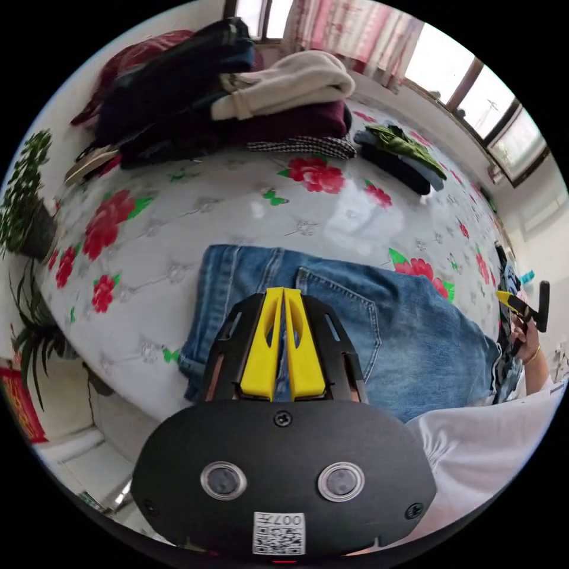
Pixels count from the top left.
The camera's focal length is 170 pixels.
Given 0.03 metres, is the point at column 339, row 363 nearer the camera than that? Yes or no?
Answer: no
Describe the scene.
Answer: A gripper with yellow fingertips is held over a pair of blue jeans on a surface covered with a floral cloth. Piles of clothes sit towards the back, near windows and a patterned curtain. Green plants stand on the left, and a person's hand holds another black and yellow tool on the right.
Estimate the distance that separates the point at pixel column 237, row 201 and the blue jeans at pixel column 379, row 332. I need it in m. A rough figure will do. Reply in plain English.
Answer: I get 0.32 metres.
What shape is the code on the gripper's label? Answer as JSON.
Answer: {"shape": "square"}
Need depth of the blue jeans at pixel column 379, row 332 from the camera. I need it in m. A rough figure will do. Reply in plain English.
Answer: About 0.21 metres.
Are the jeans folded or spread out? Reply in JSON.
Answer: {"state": "folded"}
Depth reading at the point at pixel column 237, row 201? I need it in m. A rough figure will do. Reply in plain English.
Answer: Depth: 0.27 metres.
